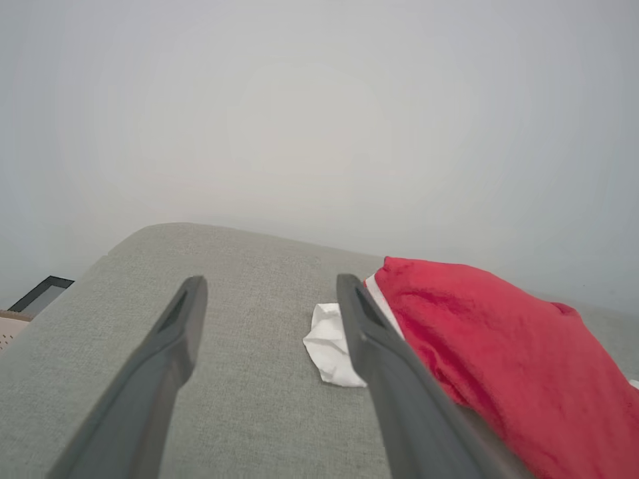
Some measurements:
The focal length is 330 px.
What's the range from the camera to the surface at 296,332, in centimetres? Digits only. 31.4
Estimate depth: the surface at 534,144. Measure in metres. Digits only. 0.578
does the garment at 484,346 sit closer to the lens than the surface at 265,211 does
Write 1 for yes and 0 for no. 1
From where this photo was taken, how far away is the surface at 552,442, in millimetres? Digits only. 246
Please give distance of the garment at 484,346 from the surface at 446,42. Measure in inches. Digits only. 17.0
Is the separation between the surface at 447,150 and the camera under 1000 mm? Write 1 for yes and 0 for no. 1
